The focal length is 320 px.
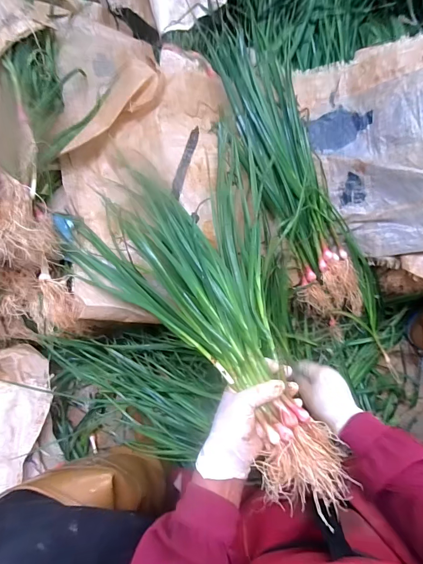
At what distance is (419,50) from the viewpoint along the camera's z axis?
0.54 meters

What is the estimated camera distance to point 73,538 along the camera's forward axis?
0.939 ft

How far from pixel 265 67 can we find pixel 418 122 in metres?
0.29

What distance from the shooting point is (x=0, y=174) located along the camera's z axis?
46.0 cm

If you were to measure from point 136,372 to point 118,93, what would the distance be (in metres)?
0.52

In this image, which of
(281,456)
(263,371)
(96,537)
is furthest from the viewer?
(263,371)

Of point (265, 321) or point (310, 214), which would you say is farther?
point (310, 214)

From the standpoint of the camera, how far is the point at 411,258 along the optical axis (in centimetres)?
58.0

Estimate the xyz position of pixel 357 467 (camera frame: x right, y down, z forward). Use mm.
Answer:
(185, 235, 409)

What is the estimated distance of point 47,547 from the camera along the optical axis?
0.27 meters

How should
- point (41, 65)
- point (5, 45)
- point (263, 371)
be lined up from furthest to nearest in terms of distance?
point (41, 65), point (5, 45), point (263, 371)

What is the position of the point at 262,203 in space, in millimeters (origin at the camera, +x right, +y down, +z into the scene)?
(93, -142, 590)

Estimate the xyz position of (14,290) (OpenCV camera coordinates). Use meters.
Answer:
(-0.330, 0.015, 0.543)

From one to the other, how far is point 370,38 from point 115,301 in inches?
28.55

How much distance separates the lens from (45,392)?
62.5 cm

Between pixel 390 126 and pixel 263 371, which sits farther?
pixel 390 126

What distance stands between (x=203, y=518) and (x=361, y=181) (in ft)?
1.87

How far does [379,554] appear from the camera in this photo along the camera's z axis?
37.8 centimetres

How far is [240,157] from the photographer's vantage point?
1.917 feet

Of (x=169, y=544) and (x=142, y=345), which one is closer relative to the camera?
(x=169, y=544)

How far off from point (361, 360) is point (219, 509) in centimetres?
47.5

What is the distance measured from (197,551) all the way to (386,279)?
0.56 metres

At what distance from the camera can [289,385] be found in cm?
39.7
